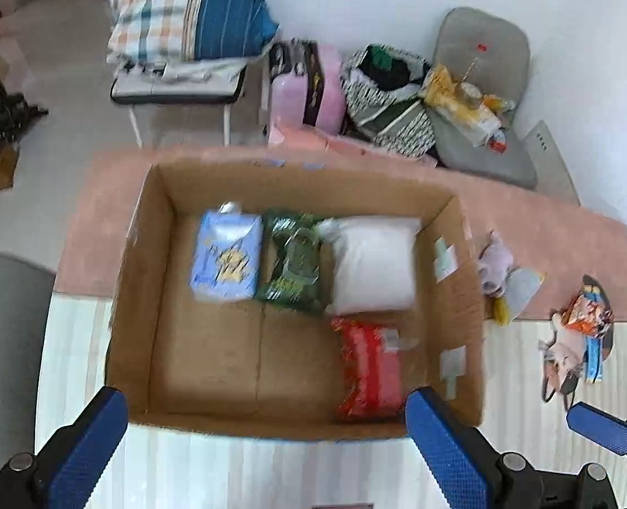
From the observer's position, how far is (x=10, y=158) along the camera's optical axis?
1084 mm

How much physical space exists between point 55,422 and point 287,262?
1.075 ft

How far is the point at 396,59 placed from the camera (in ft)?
3.321

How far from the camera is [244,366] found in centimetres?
33.7

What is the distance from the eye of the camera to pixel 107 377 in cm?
21.6

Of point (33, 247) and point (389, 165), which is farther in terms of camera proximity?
point (33, 247)

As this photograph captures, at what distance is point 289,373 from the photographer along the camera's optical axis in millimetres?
342

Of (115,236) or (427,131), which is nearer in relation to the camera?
(115,236)

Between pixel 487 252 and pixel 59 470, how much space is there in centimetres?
48.1

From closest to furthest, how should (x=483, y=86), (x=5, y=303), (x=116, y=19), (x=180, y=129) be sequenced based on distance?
1. (x=5, y=303)
2. (x=116, y=19)
3. (x=483, y=86)
4. (x=180, y=129)

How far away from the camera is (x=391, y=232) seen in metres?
0.364

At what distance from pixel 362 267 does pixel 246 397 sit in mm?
178

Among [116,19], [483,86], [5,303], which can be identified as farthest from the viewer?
[483,86]

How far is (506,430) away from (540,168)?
0.954 metres

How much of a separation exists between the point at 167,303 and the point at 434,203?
12.58 inches

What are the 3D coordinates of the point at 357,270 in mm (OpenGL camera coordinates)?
(45, -15, -344)

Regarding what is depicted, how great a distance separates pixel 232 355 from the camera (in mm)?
339

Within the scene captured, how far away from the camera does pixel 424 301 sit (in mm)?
399

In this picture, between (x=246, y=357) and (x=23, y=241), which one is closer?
(x=246, y=357)

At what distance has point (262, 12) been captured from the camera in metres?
0.823

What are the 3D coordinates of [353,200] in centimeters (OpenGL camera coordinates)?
(4.4, 5.9, -37.0)

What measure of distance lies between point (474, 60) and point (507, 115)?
262 mm

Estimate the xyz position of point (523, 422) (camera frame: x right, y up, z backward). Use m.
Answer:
(0.301, -0.218, -0.366)
